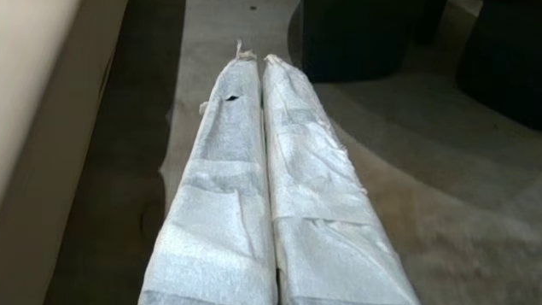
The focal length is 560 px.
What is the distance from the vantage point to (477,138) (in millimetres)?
1226

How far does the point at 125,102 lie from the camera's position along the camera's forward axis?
115.5cm

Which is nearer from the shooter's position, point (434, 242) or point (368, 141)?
point (434, 242)

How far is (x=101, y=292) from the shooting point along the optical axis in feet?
2.730

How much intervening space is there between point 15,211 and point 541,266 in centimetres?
87.1

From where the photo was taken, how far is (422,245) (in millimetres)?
995

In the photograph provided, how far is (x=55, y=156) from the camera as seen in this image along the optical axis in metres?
0.599

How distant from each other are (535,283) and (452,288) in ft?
0.470

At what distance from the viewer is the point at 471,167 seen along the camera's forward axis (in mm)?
1160

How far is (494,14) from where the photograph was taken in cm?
118.2

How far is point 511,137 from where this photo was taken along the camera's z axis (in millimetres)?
1247

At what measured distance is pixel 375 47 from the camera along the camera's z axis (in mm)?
1253

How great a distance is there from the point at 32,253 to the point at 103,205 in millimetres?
417

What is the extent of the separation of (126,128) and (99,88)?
0.215 metres

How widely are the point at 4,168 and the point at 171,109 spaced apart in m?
0.736

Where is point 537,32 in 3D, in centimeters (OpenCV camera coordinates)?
(52.6, -24.1, 115.0)

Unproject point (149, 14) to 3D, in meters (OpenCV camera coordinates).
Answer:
(-0.330, -0.371, 1.433)

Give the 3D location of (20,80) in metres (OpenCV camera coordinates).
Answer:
(-0.242, -0.068, 0.500)

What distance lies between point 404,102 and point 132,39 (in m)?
0.667
